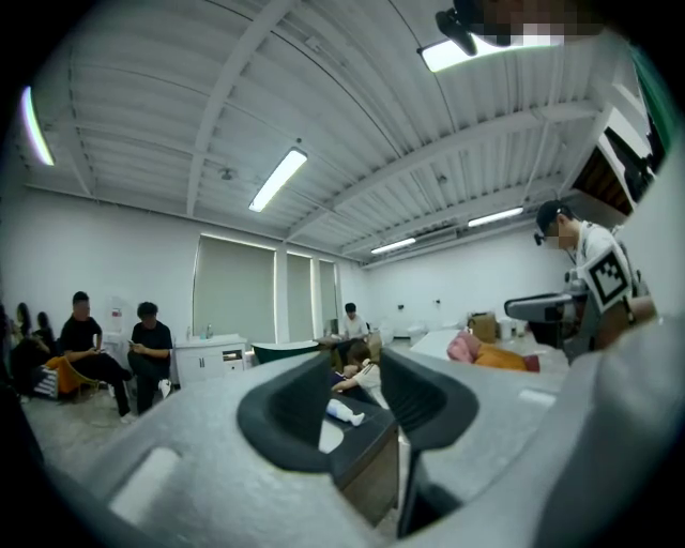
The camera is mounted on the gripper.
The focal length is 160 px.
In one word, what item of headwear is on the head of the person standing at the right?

Cap

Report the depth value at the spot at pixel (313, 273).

13.1 ft

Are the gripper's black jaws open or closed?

They are open.

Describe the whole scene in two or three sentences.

A wide fisheye view shows a bright, white-walled room with a ribbed white ceiling and long lights. Several people are around the room, including two in dark clothes sitting on the left and one in a cap standing on the right with equipment. Two black gripper jaws are in the foreground, with a white cabinet and covered windows behind.

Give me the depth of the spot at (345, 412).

1.6 ft

